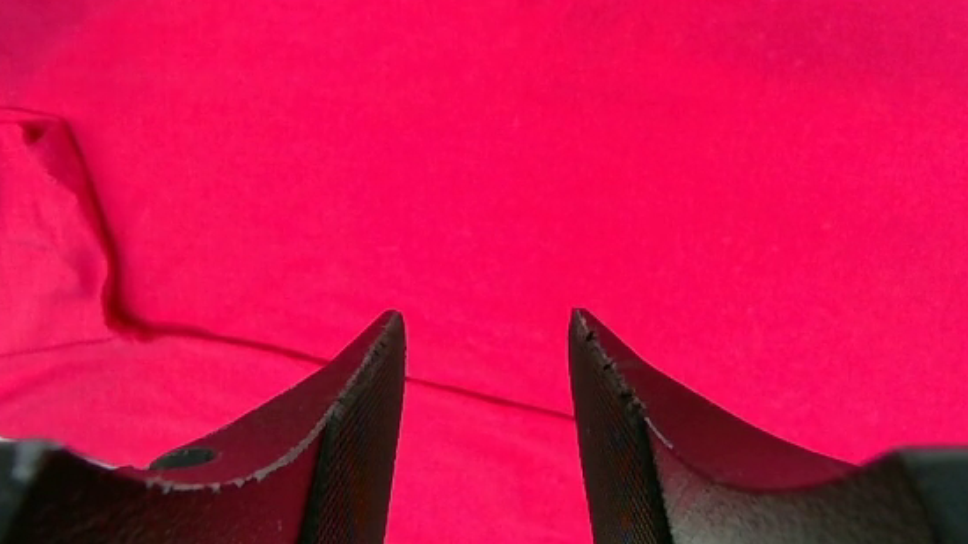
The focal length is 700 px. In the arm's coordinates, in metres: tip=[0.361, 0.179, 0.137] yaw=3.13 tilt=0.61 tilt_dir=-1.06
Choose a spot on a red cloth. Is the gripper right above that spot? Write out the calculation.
Red cloth: pixel (682, 64)
Spot straight below the gripper: (602, 162)
Gap right in the picture ≈ 0.026 m
Gap up in the picture ≈ 0.037 m
Picture right, in the arm's axes = (cos(yaw), sin(yaw)) = (cos(3.13), sin(3.13)) = (-1.000, 0.012)
Picture up, in the arm's axes = (-sin(yaw), cos(yaw)) = (-0.012, -1.000)
Move = gap right × picture right + gap up × picture up = 0.026 × (-1.000, 0.012) + 0.037 × (-0.012, -1.000) = (-0.026, -0.037) m
Target = tip + move = (0.361, 0.179) + (-0.026, -0.037) = (0.335, 0.142) m
Length of the move = √((-0.026)² + (-0.037)²) = 0.045 m
Lined up (within 0.02 m)? 0.045 ≥ 0.02, so no
